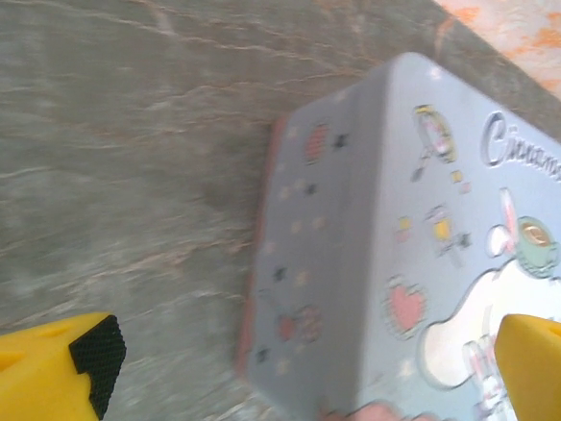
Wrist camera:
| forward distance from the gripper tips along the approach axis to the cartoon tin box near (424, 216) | 3 cm |
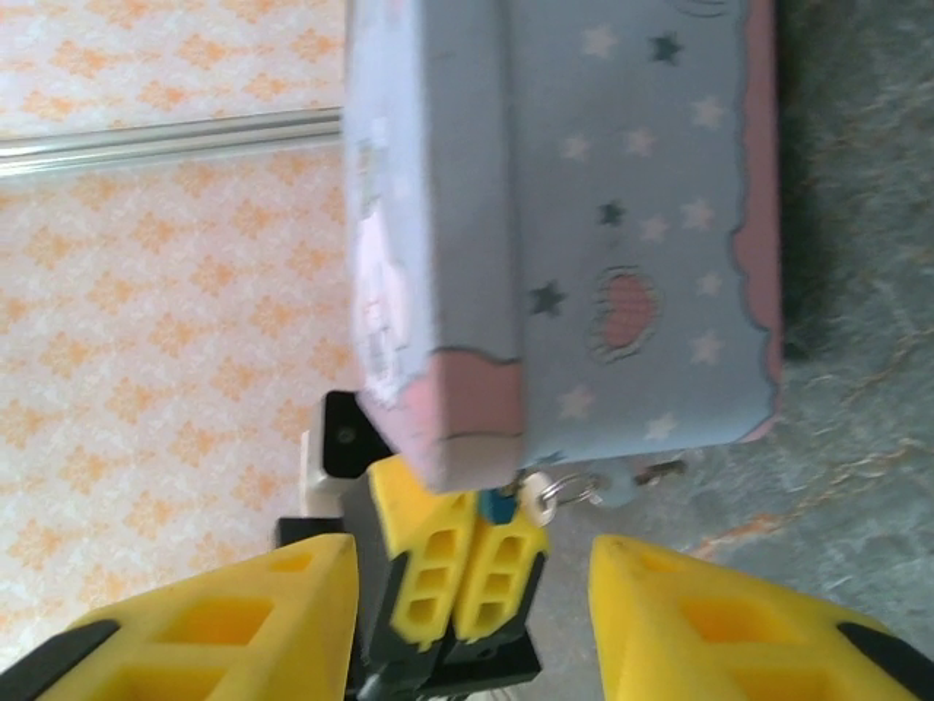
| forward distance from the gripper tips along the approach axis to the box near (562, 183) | 4 cm |
